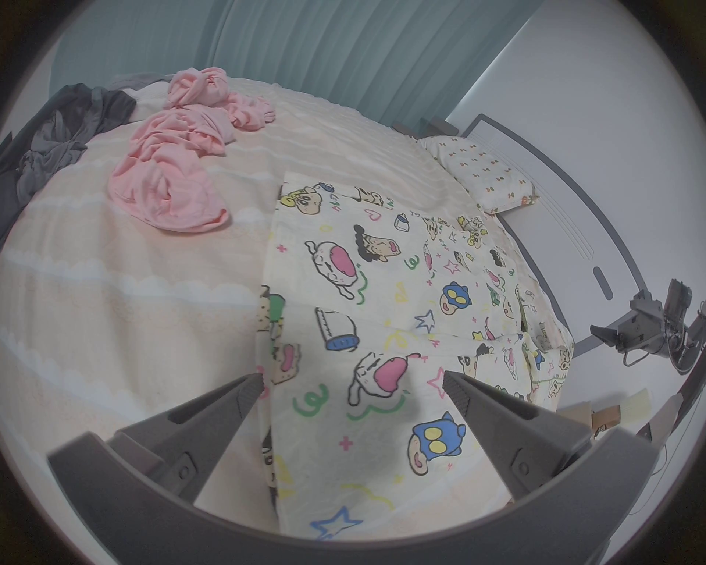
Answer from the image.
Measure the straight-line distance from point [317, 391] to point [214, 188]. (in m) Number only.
0.194
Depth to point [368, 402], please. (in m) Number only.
0.101
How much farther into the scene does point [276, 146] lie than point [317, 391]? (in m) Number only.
0.153
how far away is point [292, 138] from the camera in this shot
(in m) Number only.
0.289
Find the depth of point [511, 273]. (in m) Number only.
0.357
